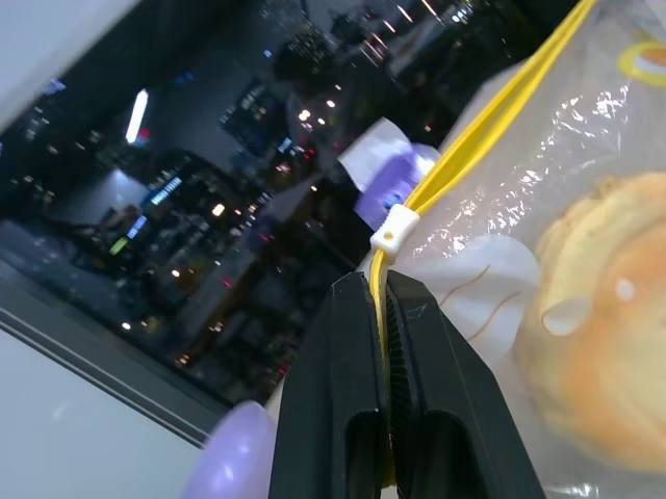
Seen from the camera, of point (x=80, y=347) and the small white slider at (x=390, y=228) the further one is point (x=80, y=347).
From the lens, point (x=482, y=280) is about 4.5 in away.
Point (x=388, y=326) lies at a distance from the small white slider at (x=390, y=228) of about 0.9 in.
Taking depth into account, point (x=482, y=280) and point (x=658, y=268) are 2.3 in apart.
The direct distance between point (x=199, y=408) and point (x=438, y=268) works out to 33.1 in.
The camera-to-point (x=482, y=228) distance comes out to 4.7 in.
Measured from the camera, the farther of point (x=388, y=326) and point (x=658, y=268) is point (x=658, y=268).
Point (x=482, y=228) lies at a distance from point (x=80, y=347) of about 34.7 in.
